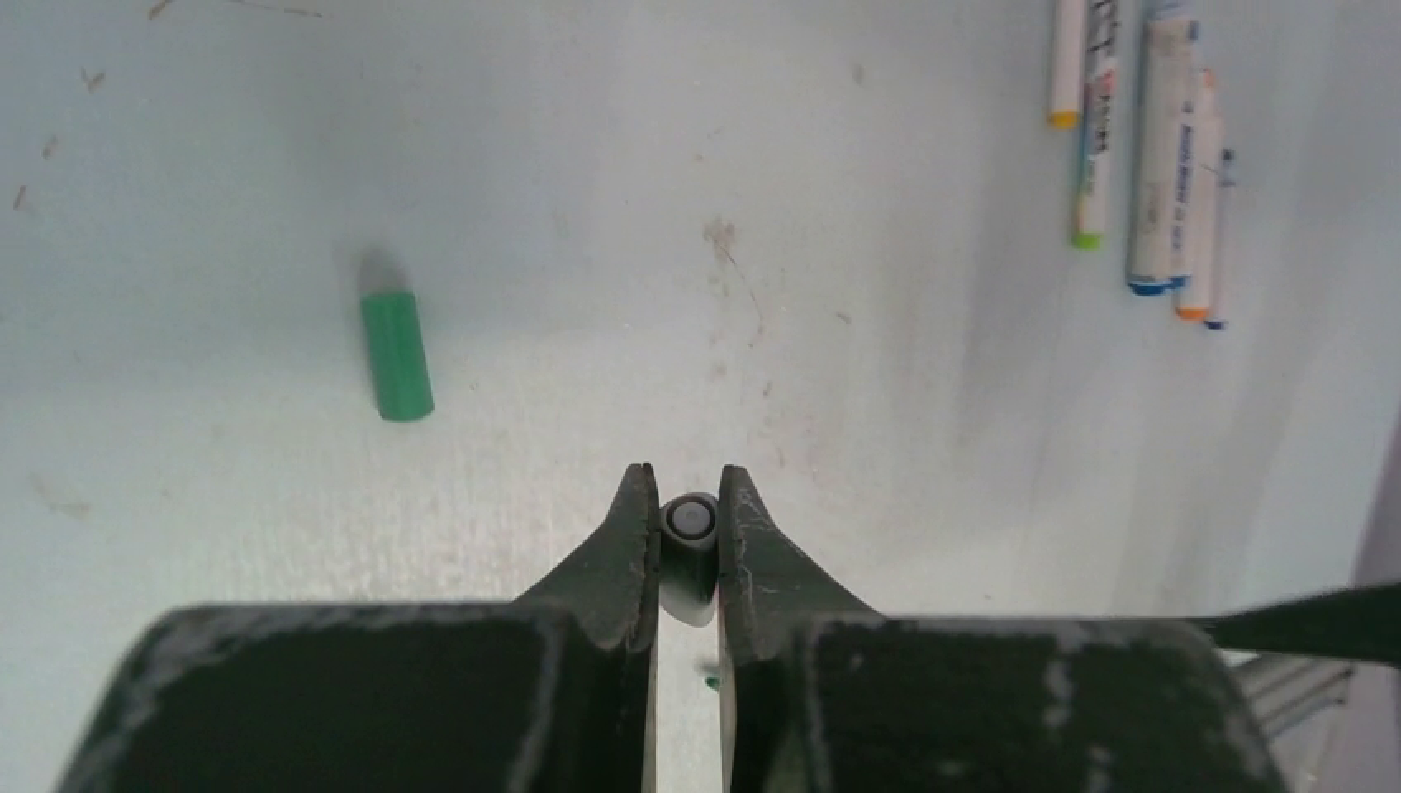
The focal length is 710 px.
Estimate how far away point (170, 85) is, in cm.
14.3
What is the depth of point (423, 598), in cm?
19.4
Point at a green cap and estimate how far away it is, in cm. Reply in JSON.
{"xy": [387, 306], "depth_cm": 16.6}
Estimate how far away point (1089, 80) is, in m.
0.272
